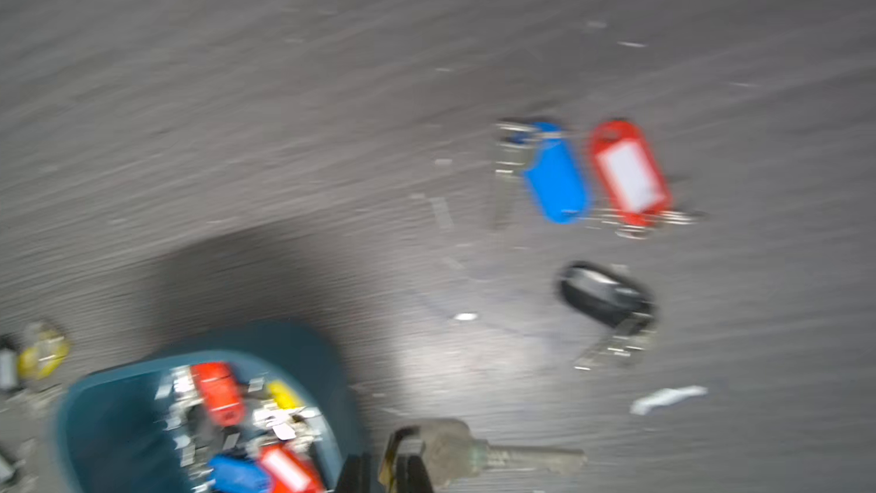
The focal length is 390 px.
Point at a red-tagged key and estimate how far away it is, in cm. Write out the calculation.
Position in the image: (627, 171)
Opposite edges: (604, 123), (654, 223)
Apparent span = √((654 − 604)² + (223 − 123)²) = 112 px
Real span ≈ 5.2 cm
Depth = focal length × real span ÷ apparent span = 390 × 5.2 ÷ 112 = 18.1 cm
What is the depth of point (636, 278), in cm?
19.8
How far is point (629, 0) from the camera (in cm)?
17.2
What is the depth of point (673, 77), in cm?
17.5
